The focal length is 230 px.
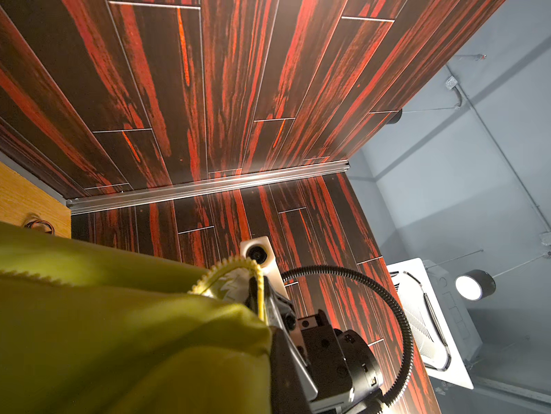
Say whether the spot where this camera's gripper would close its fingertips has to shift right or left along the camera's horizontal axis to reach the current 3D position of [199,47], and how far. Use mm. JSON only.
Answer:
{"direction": "left", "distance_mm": 114}

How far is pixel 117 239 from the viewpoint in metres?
0.66

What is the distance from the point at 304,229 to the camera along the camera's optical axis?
818 millimetres

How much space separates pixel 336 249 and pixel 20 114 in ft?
2.72

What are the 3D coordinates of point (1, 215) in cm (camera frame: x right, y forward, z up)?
(-47.8, 38.3, -1.4)

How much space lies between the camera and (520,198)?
76.75 inches

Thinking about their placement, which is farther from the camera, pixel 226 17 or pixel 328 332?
pixel 226 17

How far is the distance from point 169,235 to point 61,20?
517 millimetres

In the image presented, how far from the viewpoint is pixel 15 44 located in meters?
0.29

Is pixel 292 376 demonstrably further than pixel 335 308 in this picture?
No

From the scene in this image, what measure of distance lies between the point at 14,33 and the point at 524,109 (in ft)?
9.12

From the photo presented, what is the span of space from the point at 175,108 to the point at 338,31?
1.062 feet

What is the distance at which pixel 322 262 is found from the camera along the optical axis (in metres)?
0.79

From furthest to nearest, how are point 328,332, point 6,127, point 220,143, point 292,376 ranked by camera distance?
1. point 220,143
2. point 6,127
3. point 328,332
4. point 292,376

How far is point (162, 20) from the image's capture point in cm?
31.5

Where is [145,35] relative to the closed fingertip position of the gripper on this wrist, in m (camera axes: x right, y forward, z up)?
(-0.180, 0.232, 0.279)

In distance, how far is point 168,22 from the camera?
31.9cm

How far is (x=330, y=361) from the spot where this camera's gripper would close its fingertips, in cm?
10.5

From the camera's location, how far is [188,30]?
33.6 cm

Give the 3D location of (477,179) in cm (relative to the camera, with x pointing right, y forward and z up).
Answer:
(183.8, 220.3, 23.6)

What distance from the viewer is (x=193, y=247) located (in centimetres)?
70.4

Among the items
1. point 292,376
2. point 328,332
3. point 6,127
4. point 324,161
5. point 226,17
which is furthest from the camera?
point 324,161

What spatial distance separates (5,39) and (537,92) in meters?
2.78

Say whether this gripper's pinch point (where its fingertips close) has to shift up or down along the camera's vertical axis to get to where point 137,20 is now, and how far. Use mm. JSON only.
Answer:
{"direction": "up", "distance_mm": 284}

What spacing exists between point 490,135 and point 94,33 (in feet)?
9.05

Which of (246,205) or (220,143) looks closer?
(220,143)

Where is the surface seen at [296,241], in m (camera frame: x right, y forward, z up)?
(0.072, 0.795, -0.112)
